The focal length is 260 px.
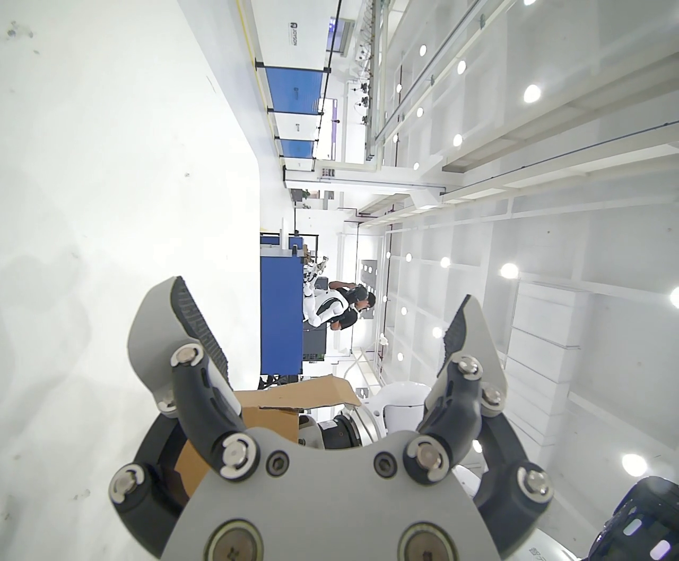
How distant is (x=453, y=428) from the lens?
0.216 ft

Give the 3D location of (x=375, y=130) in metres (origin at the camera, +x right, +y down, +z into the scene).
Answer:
(1.111, -3.841, 6.123)

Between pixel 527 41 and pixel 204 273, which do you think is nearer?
pixel 204 273

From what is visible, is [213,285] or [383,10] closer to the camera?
[213,285]

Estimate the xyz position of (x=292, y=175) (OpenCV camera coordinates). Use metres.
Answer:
(-0.913, -2.684, 6.069)

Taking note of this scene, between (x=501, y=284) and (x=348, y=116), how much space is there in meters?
5.29

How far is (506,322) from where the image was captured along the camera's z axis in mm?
5209

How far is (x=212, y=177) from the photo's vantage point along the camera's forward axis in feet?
1.06

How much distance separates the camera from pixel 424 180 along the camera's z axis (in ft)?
19.26

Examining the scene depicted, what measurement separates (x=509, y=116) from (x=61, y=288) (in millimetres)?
5776

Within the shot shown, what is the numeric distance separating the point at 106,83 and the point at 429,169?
21.591ft

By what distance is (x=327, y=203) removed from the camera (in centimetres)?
709.5

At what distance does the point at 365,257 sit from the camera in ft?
24.74

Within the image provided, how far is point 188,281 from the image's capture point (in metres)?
0.26

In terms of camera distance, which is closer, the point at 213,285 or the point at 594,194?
the point at 213,285

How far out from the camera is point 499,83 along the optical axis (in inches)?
160.53

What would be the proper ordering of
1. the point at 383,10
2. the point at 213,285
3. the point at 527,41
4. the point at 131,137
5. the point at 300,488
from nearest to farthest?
the point at 300,488
the point at 131,137
the point at 213,285
the point at 527,41
the point at 383,10

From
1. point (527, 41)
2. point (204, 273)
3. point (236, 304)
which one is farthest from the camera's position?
point (527, 41)

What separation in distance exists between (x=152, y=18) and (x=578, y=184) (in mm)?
5994

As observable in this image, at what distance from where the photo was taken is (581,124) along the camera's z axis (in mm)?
3590

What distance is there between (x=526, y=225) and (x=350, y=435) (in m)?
6.21

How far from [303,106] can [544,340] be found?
587.3 centimetres

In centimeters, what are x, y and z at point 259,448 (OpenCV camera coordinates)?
(-1.7, 3.9, 6.0)
